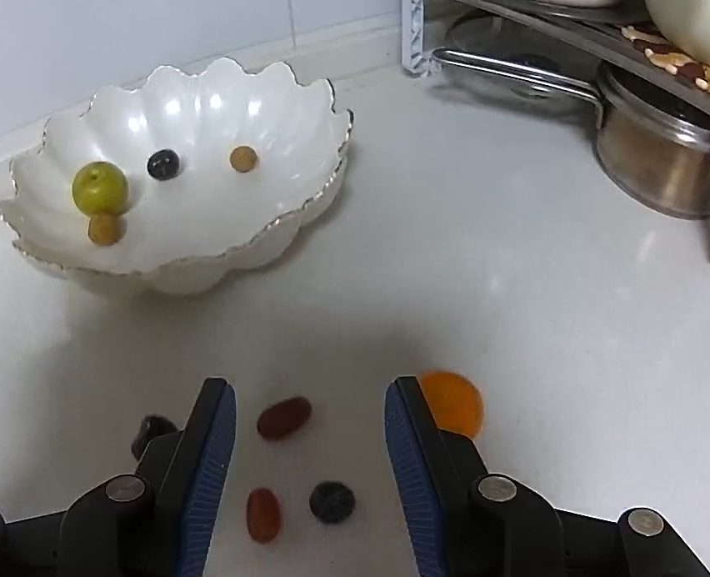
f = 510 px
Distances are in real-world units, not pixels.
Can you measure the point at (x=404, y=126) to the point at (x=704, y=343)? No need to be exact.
339 millimetres.
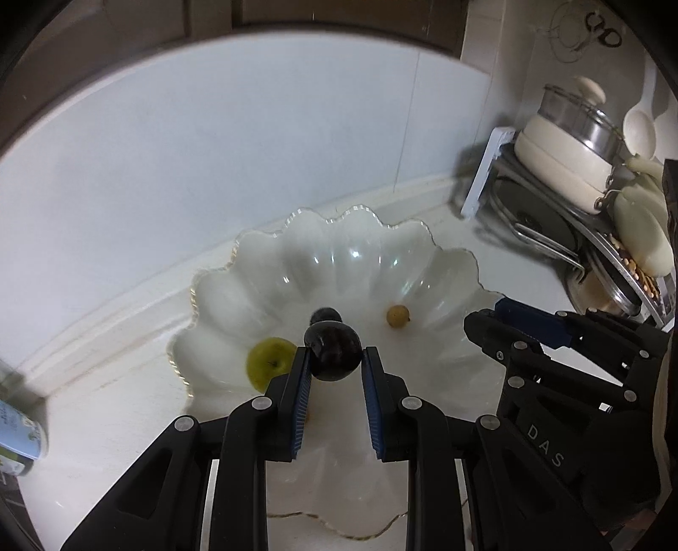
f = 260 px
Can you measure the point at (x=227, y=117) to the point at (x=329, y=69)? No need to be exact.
97 millimetres.
